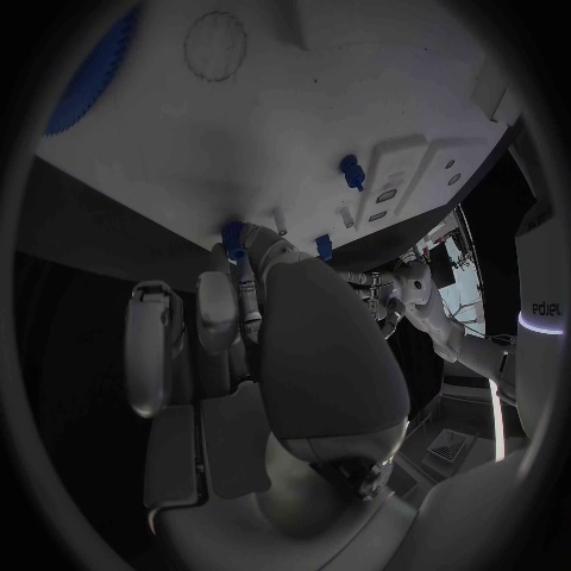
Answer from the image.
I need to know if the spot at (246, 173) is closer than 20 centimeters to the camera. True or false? true
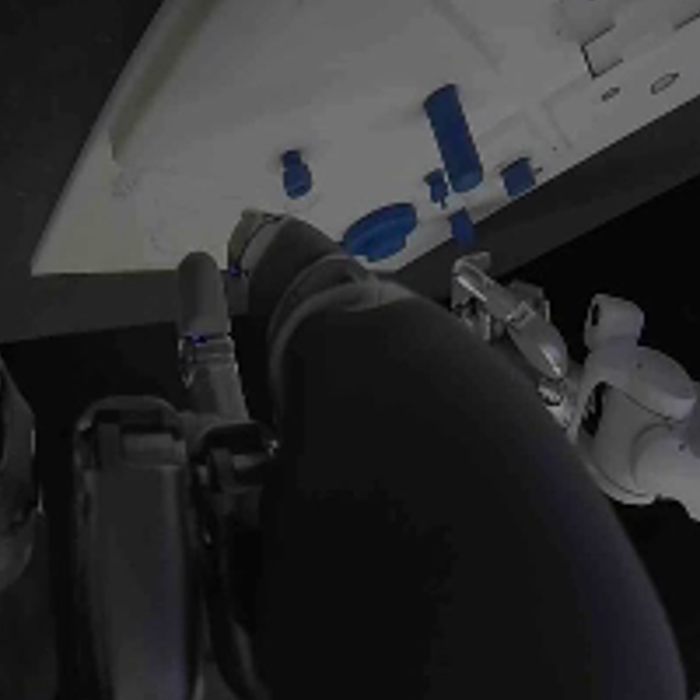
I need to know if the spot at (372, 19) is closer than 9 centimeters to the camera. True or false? false
